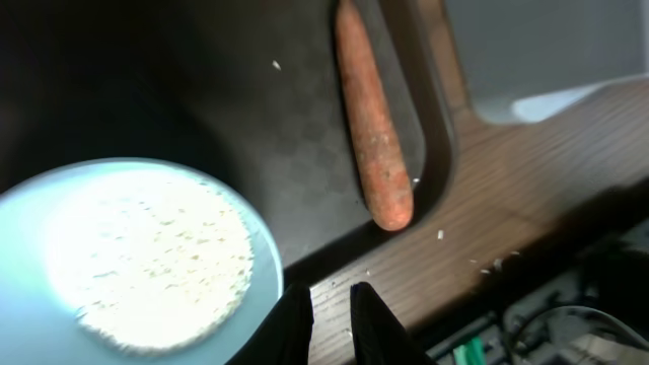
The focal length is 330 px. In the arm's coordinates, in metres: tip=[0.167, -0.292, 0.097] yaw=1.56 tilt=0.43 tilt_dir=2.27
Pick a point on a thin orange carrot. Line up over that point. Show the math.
Thin orange carrot: at (370, 121)
Going straight down, the gripper lands at: (267, 209)
Error right in the picture ≈ 0.052 m
Error up in the picture ≈ 0.051 m
Picture right, in the arm's axes = (cos(yaw), sin(yaw)) = (cos(1.56), sin(1.56)) = (0.011, 1.000)
Picture up, in the arm's axes = (-sin(yaw), cos(yaw)) = (-1.000, 0.011)
Move = error right × picture right + error up × picture up = 0.052 × (0.011, 1.000) + 0.051 × (-1.000, 0.011) = (-0.050, 0.053) m
Goal = tip + move = (0.167, -0.292) + (-0.050, 0.053) = (0.117, -0.239) m
Length of the move = √((-0.050)² + 0.053²) = 0.073 m
Lined up before moving (within 0.02 m)? 0.073 ≥ 0.02, so no
